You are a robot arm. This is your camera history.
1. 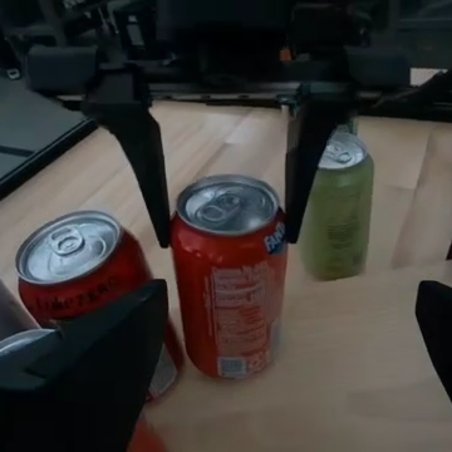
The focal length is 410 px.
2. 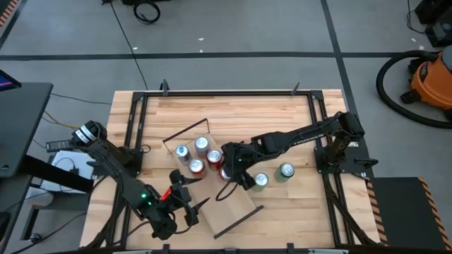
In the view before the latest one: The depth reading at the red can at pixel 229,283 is 8in.
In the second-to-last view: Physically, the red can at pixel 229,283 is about 5in in length.
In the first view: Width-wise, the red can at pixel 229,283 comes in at 2in.
